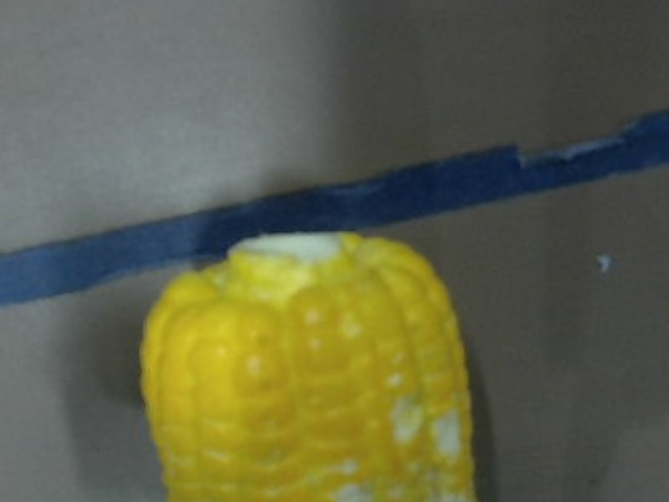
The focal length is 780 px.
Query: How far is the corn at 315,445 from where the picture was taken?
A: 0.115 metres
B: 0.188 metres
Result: A
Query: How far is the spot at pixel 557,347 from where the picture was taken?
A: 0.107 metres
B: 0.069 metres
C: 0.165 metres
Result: C
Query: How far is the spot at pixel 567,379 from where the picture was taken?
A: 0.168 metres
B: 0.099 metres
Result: A
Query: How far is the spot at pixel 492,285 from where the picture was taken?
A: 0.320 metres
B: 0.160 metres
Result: B
